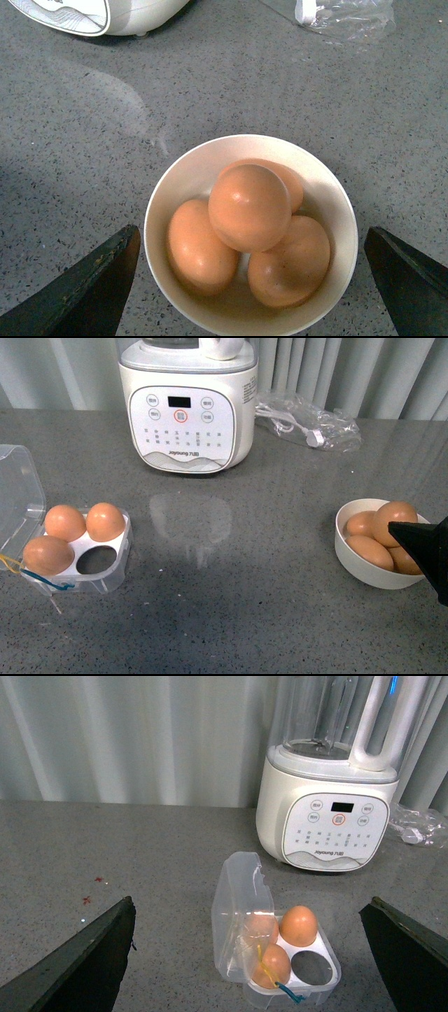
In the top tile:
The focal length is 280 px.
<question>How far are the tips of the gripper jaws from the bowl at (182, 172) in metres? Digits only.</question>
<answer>0.08</answer>
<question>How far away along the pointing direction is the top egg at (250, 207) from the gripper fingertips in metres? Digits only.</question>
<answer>0.02</answer>
